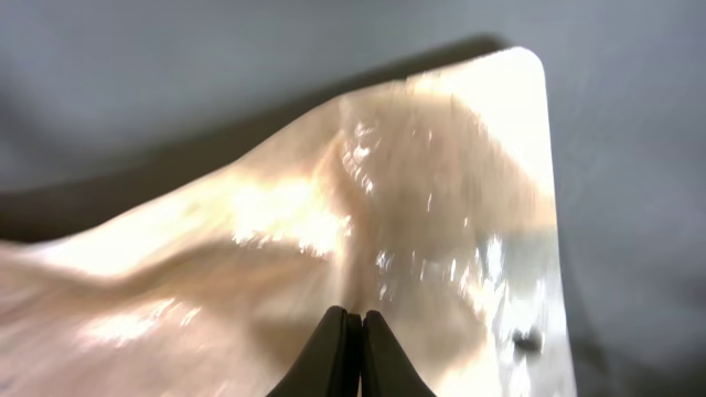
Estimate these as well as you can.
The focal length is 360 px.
What distance is the surface at (619,267) from the camera at? Measure in centimeters. Leave out the unit. -> 10
Depth to the surface at (173,41), please. Measure in centimeters. Leave out the unit. -> 9
Is the surface at (34,234) more in the foreground than the surface at (243,75)? (Y/N) -> N
